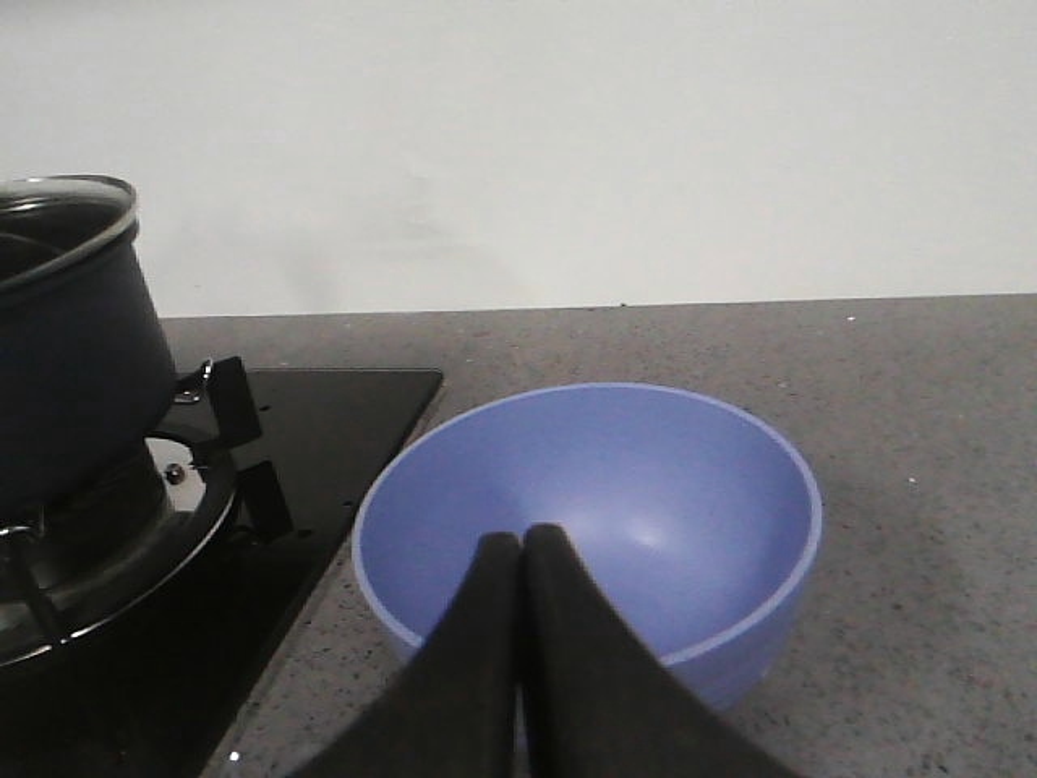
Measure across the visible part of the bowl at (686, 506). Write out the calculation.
Real size ≈ 14.6 cm
Edge pixels: (366, 496), (809, 566)
Size in the image = √((809 − 366)² + (566 − 496)²) = 448 px
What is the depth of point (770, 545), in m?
0.268
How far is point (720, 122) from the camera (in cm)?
50.2
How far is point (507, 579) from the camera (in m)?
0.096
